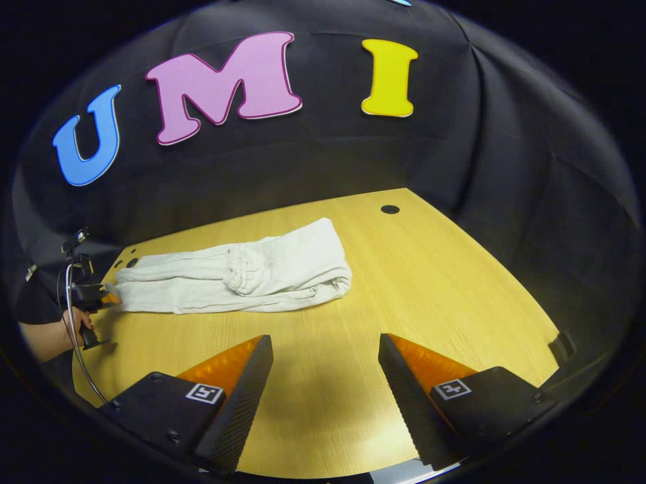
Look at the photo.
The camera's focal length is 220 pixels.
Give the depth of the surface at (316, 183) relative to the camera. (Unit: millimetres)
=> 634 millimetres
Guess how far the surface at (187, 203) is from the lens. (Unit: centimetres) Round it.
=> 56 centimetres
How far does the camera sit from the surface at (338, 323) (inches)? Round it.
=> 12 inches
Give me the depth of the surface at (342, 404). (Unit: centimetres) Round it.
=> 20 centimetres
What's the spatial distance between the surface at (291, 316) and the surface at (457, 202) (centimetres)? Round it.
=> 75 centimetres
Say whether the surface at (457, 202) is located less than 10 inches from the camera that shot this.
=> nope
